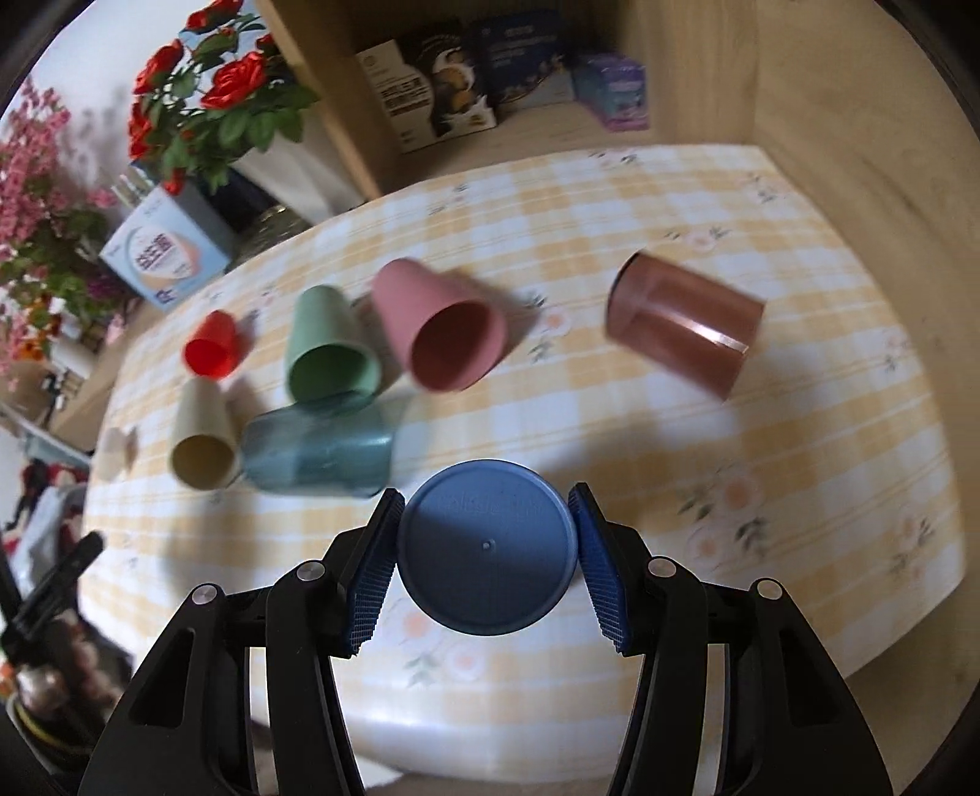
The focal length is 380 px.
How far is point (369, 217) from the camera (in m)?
0.421
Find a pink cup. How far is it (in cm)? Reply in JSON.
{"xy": [444, 332], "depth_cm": 28.5}
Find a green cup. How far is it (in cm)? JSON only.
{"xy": [331, 357], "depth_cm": 30.0}
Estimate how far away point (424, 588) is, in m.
0.098
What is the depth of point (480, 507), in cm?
10.8
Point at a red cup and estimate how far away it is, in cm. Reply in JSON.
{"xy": [209, 352], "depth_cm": 36.2}
